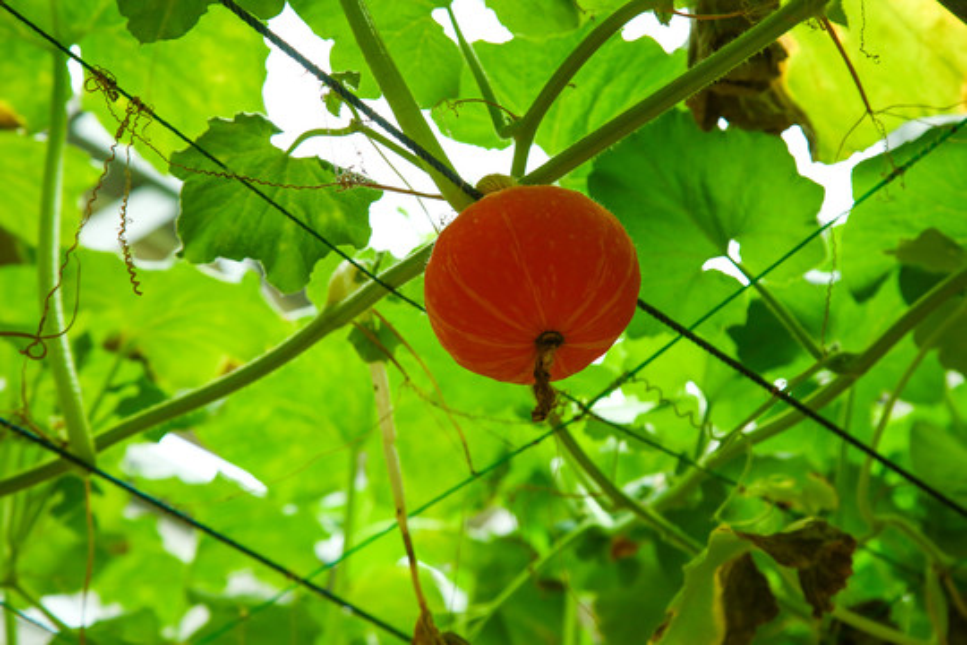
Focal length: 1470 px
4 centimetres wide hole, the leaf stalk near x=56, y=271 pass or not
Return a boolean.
true
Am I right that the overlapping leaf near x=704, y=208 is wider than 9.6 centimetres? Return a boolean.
true
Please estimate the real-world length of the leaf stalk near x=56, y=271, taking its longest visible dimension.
approx. 33 centimetres
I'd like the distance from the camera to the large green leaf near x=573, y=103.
approx. 124 centimetres
